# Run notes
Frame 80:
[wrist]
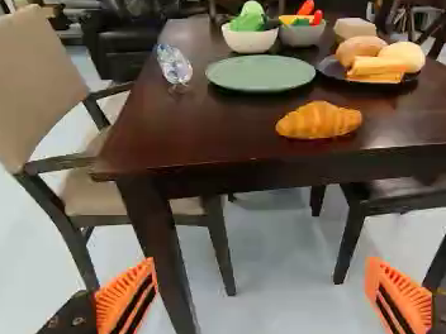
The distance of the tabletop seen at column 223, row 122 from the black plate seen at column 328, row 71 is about 358 millimeters.
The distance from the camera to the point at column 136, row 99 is 645 millimeters.
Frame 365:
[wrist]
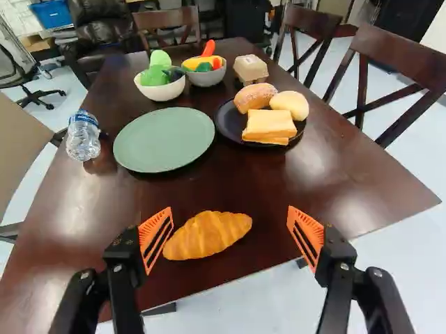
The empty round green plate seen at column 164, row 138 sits 442 millimeters from the camera.
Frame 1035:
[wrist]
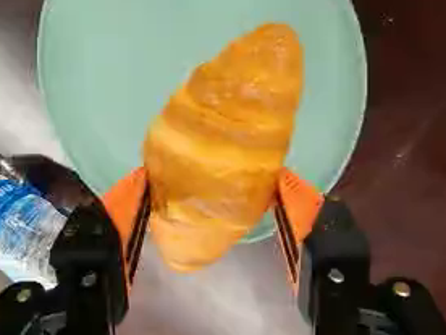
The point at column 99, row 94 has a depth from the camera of 311 millimeters.
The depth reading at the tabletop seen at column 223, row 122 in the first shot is 547 millimeters.
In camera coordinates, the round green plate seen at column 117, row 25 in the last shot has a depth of 282 millimeters.
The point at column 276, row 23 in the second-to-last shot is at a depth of 3223 millimeters.
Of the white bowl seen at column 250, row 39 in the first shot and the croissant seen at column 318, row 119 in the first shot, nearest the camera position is the croissant.
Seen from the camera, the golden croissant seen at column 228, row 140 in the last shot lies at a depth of 160 millimeters.
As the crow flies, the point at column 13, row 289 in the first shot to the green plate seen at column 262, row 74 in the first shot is 1152 millimeters.
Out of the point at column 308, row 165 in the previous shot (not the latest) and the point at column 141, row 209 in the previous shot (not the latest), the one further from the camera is the point at column 308, row 165 in the previous shot (not the latest).
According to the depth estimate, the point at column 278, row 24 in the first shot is 896 millimeters from the camera.
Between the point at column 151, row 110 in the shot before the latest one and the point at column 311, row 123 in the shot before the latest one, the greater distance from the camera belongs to the point at column 151, row 110 in the shot before the latest one.
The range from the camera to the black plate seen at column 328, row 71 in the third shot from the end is 741 millimeters.
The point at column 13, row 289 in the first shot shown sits 1145 millimeters from the camera.
